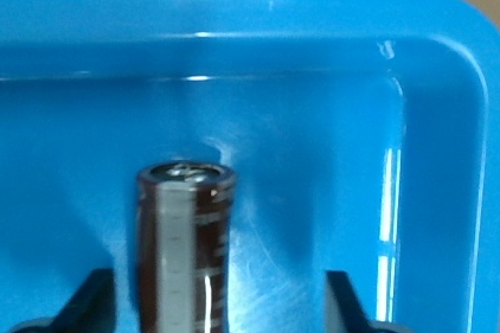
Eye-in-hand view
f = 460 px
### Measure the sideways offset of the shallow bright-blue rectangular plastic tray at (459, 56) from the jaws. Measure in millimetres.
74 mm right.

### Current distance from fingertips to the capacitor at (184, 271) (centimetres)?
4.3 cm.

